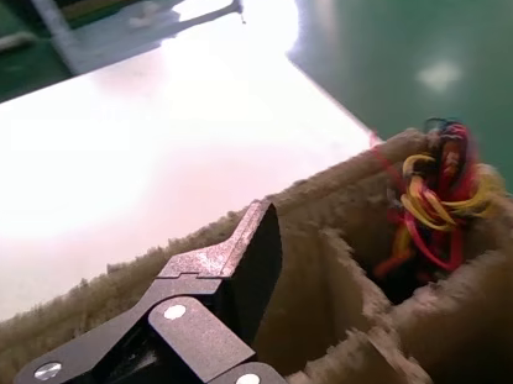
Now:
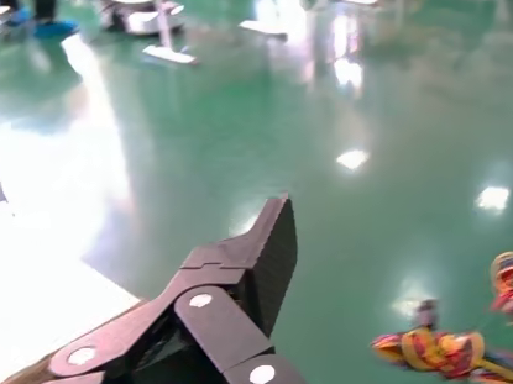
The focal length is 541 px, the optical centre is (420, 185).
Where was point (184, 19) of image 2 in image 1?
out of view
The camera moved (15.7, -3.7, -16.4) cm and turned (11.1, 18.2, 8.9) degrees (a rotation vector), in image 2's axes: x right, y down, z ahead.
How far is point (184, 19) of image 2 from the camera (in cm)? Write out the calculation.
Match in image 1: out of view, so can't triangulate
Estimated depth ≈ 402.7 cm
